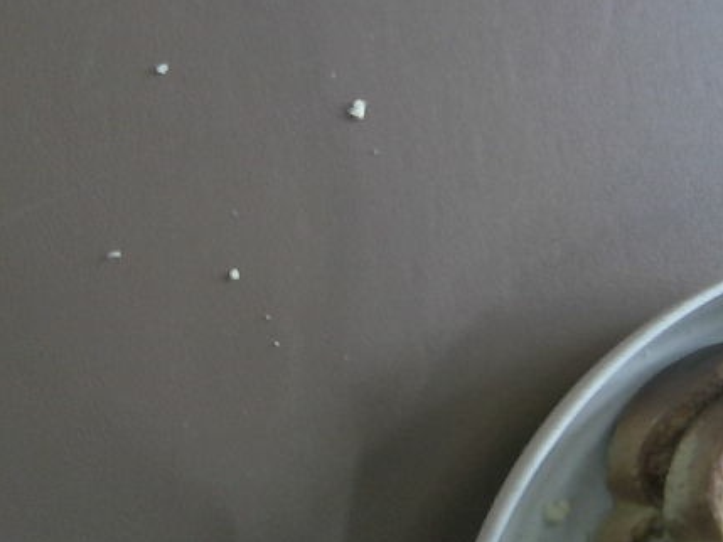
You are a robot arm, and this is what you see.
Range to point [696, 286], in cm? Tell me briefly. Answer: Measured from the camera, point [696, 286] is 18.5 centimeters away.
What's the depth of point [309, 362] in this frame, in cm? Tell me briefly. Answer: Judging by eye, point [309, 362] is 16.5 centimeters from the camera.
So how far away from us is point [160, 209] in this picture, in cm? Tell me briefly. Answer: The camera is separated from point [160, 209] by 15.7 centimeters.
